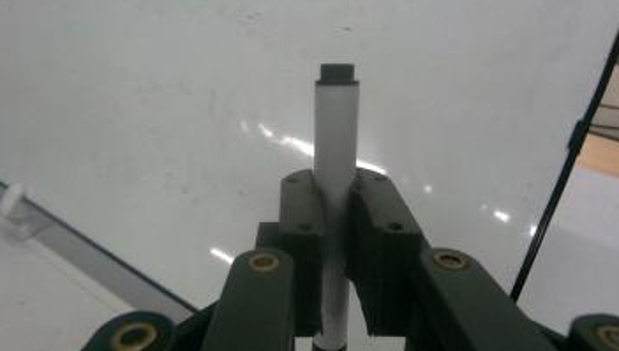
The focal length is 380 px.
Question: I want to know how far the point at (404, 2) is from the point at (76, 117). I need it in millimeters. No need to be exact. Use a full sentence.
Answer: Measured in 3D, the distance from the point at (404, 2) to the point at (76, 117) is 211 mm.

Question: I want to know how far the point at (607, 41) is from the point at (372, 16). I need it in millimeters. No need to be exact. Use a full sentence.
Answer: Measured in 3D, the distance from the point at (607, 41) to the point at (372, 16) is 101 mm.

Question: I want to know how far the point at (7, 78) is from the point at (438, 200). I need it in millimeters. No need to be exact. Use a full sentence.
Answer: Measured in 3D, the distance from the point at (7, 78) to the point at (438, 200) is 306 mm.

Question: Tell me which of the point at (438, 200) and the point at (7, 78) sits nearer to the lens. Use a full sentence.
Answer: Comparing the point at (438, 200) with the point at (7, 78), the nearer to the camera is the point at (438, 200).

